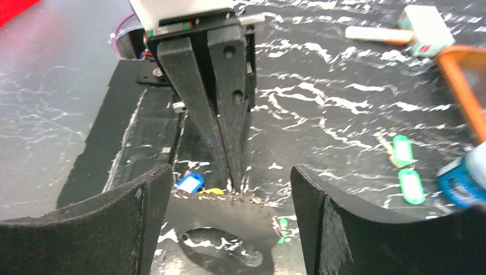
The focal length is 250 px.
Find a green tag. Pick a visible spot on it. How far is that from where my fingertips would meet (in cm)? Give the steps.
Where the fingertips would meet: at (230, 169), depth ≈ 14.9 cm
Green tag: at (409, 177), depth ≈ 32.1 cm
Forward = object depth - fingertip depth = 32.1 - 14.9 = 17.2 cm
Right of the fingertips ≈ 22.4 cm
Down from the fingertips ≈ 3.2 cm
Straight-line distance = √(forward² + right² + down²) = √(17.2² + 22.4² + 3.2²) = 28.4 cm
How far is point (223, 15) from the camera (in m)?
0.157
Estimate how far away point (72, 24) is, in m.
0.478
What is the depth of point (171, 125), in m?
0.359
